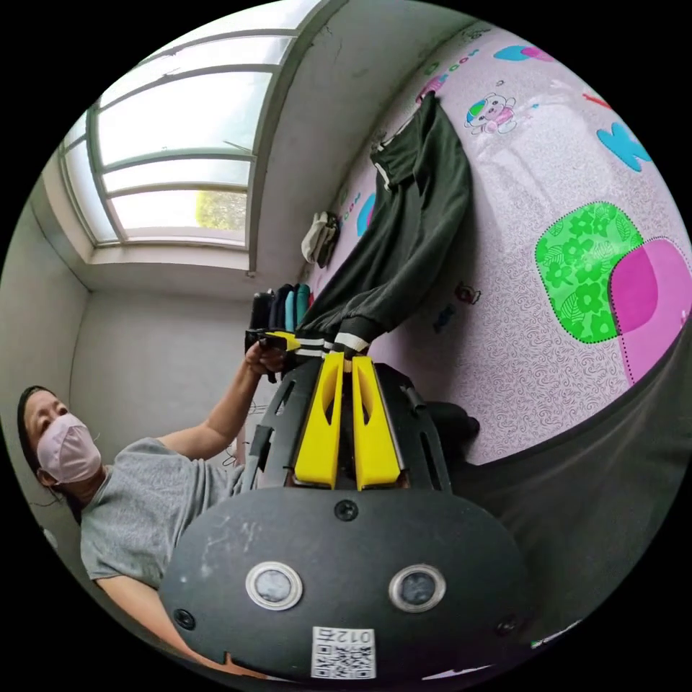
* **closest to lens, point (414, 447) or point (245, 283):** Point (414, 447).
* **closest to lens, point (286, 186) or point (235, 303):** Point (286, 186).
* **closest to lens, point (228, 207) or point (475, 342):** Point (475, 342).
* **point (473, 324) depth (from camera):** 245 millimeters.
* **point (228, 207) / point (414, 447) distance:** 2002 millimeters.
